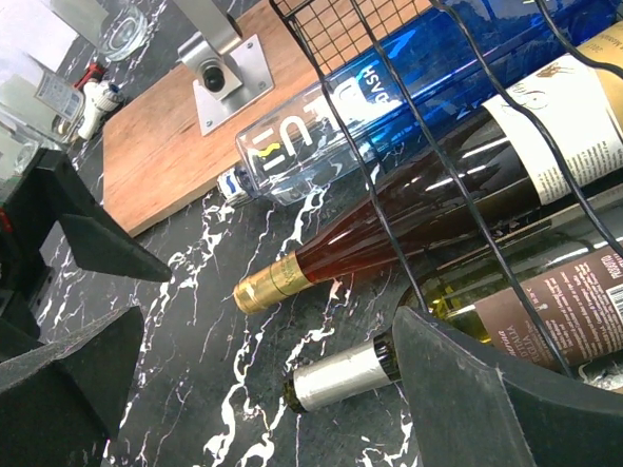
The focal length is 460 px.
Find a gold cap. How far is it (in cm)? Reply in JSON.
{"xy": [279, 281], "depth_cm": 34.5}
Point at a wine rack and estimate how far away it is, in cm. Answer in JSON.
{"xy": [338, 26], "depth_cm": 46.5}
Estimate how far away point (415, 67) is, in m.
0.318
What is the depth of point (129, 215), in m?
0.549
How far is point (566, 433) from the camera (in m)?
0.063
